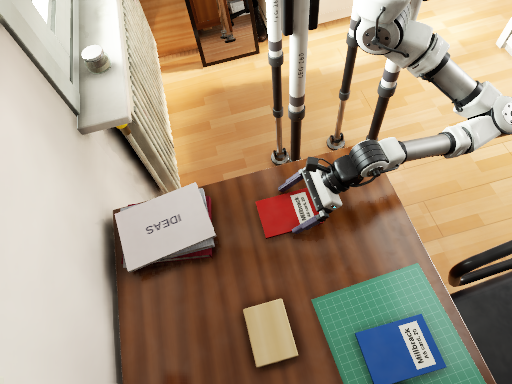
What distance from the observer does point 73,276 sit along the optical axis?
69.1cm

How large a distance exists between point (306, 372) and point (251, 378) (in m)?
0.114

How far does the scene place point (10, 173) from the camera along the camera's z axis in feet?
1.913

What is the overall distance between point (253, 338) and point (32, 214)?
488 millimetres

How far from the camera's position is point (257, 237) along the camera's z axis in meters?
0.867

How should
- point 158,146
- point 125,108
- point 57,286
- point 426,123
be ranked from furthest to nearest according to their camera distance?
point 426,123 > point 158,146 > point 125,108 > point 57,286

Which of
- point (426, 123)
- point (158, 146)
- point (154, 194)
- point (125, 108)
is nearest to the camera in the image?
point (125, 108)

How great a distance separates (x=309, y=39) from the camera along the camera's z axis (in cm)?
230.9

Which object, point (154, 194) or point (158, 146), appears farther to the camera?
point (154, 194)

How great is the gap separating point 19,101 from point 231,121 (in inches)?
55.99

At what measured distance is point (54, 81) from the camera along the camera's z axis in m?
0.814

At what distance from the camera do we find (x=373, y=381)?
690 mm

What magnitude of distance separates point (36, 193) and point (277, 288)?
0.527 meters

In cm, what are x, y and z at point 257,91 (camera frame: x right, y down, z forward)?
(0.9, -61.1, 212.9)

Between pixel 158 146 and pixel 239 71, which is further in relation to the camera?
pixel 239 71

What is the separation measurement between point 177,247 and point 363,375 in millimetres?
480

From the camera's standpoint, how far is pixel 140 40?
5.157 feet

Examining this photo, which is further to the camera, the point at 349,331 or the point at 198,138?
the point at 198,138

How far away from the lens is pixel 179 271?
843mm

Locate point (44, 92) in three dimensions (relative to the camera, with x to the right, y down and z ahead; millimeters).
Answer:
(-469, -220, 776)

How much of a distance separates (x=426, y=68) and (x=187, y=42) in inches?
73.68

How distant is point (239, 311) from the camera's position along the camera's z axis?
30.94 inches

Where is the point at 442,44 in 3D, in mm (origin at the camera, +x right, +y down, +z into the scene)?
(417, -329, 782)
